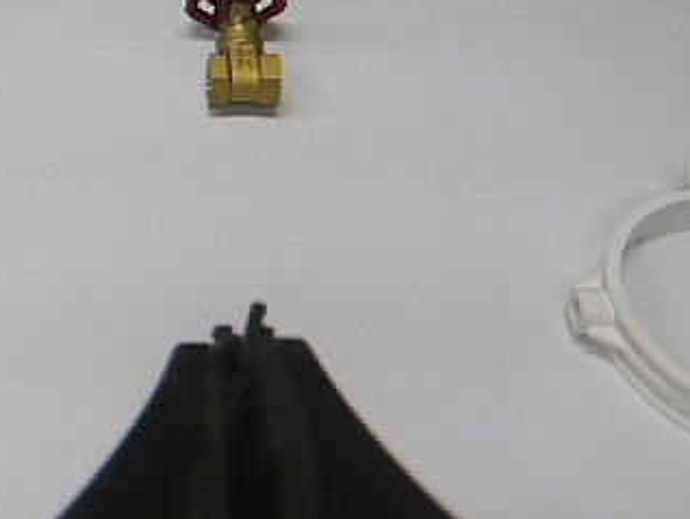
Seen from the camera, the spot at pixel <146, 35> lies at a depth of 528 mm.
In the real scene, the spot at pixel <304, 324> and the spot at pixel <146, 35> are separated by 194 mm, point to point.
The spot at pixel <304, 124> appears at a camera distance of 501 mm.
